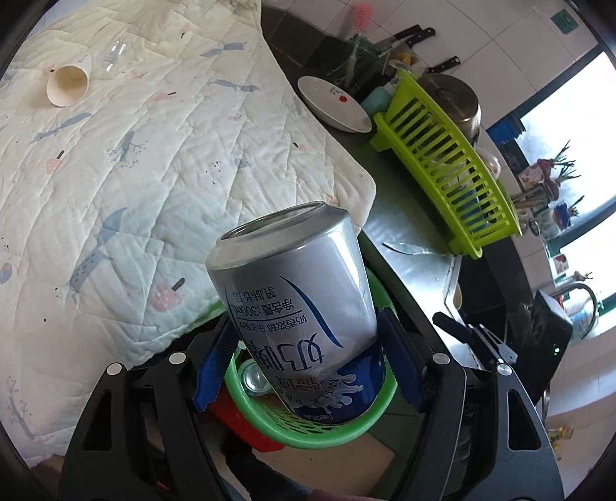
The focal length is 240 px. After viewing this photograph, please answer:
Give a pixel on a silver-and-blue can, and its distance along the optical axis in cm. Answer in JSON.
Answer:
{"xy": [296, 308], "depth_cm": 8.3}

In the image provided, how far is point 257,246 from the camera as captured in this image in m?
0.085

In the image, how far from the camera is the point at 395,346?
9.0 centimetres

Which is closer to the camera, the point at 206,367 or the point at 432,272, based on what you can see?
the point at 206,367

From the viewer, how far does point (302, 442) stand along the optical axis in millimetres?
201

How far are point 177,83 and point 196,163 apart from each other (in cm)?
18.1

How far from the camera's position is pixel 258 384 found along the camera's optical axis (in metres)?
0.314

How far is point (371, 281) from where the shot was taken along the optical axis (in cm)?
35.6

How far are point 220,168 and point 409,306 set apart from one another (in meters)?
0.340

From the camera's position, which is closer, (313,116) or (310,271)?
(310,271)

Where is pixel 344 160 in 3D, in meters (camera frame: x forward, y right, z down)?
(0.354, 0.054, -0.139)

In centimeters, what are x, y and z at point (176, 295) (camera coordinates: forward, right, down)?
(17.4, -11.2, 3.9)

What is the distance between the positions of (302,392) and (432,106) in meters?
0.468

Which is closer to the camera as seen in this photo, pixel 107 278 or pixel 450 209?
pixel 107 278

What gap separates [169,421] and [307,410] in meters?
0.073

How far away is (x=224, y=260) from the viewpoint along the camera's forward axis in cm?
8.8

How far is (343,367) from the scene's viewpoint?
0.092 meters

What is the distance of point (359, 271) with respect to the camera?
0.309 ft
